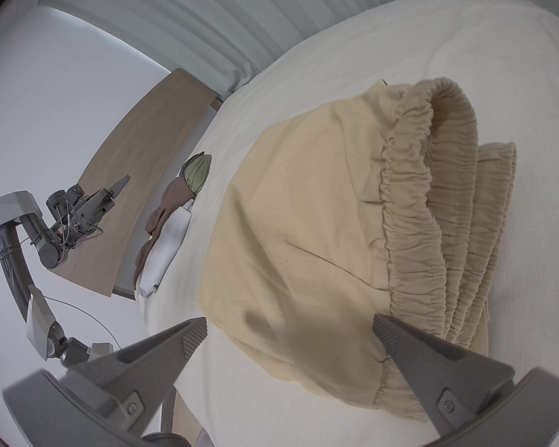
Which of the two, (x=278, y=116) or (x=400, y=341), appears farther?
(x=278, y=116)

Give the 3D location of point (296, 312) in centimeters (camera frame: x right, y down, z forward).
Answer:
(1.1, 5.7, 10.7)

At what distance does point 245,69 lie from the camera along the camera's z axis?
999 mm

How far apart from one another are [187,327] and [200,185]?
19.55 inches

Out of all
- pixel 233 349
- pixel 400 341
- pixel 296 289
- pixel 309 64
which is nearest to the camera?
pixel 400 341

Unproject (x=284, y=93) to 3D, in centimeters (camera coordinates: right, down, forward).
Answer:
(0.8, -32.9, 39.7)

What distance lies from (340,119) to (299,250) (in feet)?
0.396

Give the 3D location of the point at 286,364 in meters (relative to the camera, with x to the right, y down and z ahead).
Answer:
(0.004, 0.098, 0.105)

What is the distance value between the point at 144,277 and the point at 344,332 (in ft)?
1.759

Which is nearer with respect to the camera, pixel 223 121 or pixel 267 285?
pixel 267 285

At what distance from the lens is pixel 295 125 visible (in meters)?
0.174

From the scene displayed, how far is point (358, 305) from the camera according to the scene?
3.71 inches

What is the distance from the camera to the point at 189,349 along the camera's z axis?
0.071 meters

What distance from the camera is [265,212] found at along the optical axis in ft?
0.529

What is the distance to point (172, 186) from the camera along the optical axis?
592 millimetres

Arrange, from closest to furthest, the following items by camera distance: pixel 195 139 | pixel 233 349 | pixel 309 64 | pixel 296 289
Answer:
pixel 296 289, pixel 233 349, pixel 309 64, pixel 195 139

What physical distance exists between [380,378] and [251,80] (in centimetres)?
149.3

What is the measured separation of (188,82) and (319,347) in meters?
1.611

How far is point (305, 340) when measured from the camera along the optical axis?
95 millimetres

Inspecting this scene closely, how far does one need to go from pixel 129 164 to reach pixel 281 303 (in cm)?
113.1

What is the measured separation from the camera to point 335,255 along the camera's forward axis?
0.359 feet

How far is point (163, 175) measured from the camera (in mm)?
930
